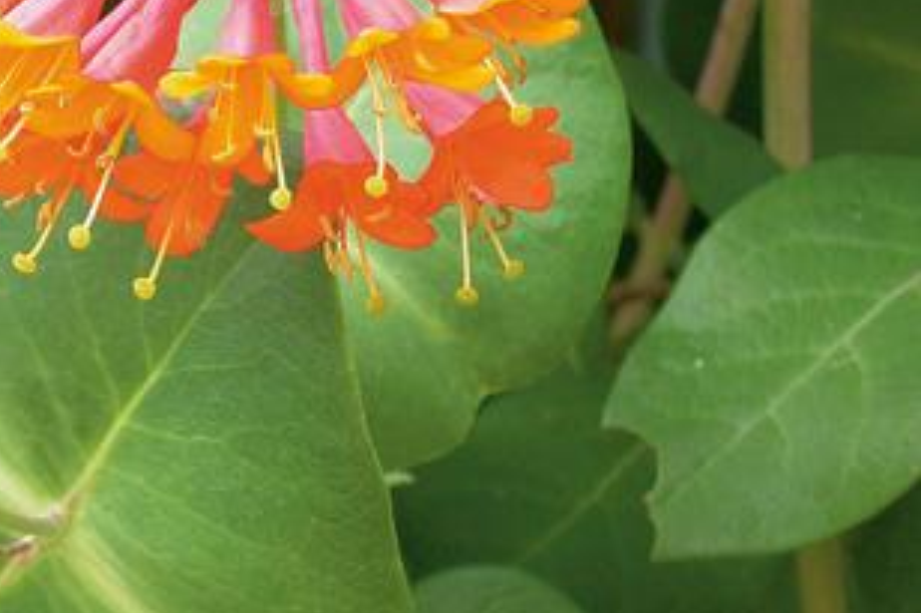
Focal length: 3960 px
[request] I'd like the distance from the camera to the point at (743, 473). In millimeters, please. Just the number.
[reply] 446
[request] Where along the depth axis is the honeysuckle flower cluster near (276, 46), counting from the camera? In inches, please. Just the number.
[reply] 16.0
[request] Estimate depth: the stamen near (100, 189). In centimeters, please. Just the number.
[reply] 40.5
